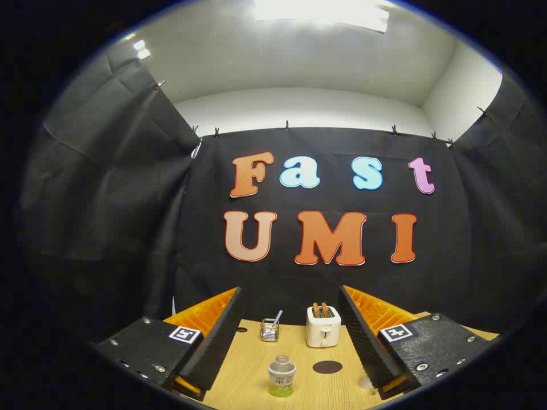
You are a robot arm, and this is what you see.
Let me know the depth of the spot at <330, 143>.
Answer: 104.7 centimeters
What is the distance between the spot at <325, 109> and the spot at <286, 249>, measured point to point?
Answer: 151.8 centimeters
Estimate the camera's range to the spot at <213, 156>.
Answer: 117.1 centimeters
